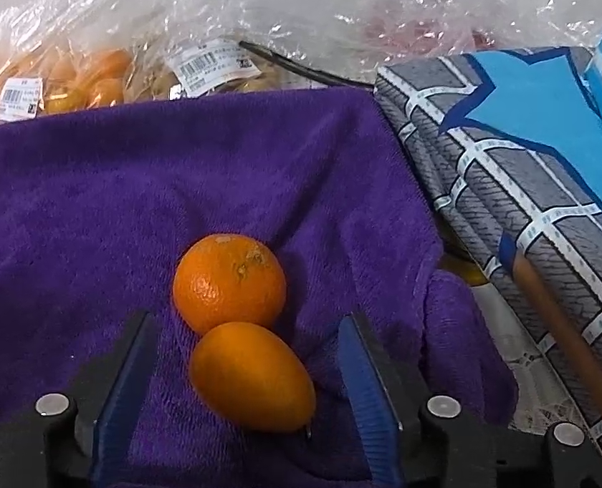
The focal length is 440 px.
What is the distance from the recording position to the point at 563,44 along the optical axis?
0.944ft

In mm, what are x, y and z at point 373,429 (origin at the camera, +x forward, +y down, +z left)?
(86, 39, -16)

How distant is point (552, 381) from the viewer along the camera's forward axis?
0.151m

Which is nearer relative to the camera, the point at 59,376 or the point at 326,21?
the point at 59,376

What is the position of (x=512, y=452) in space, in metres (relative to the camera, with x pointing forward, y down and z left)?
(0.070, 0.040, -0.041)

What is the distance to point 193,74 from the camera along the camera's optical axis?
0.264 metres

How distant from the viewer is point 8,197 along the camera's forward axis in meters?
0.227

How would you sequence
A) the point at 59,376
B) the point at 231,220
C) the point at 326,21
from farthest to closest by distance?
the point at 326,21 > the point at 231,220 > the point at 59,376

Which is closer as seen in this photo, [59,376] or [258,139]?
[59,376]

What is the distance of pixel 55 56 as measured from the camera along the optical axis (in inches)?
11.14

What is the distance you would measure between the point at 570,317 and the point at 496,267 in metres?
0.047

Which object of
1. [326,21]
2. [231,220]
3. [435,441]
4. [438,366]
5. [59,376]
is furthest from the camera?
[326,21]

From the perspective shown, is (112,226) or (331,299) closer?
(331,299)

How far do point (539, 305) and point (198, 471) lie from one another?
5.31 inches

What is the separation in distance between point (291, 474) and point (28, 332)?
0.417 ft

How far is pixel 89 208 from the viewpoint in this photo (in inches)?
8.59

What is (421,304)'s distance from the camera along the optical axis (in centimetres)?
14.2

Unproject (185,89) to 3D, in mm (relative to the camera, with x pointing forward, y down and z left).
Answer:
(262, -99, 73)

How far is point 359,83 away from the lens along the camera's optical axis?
0.816 ft

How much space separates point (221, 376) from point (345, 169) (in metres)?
0.122

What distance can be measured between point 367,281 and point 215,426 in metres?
0.080

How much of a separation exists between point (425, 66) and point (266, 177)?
10.3 cm

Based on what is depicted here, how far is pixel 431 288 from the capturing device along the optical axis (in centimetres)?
14.4
